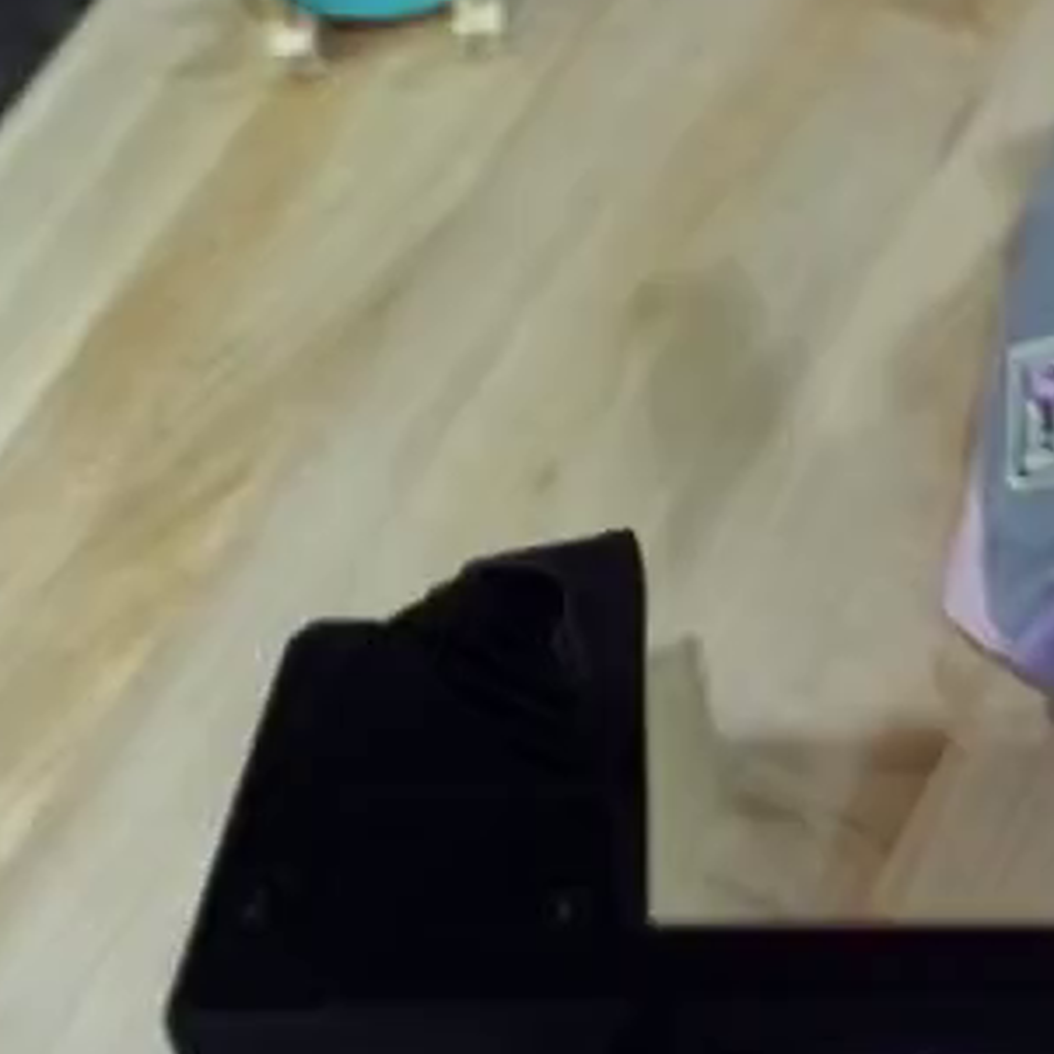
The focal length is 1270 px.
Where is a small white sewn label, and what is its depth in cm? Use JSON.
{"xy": [1041, 439], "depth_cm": 32.7}
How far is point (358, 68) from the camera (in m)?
0.46
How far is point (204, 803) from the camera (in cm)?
38.7
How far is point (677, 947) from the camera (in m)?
0.11
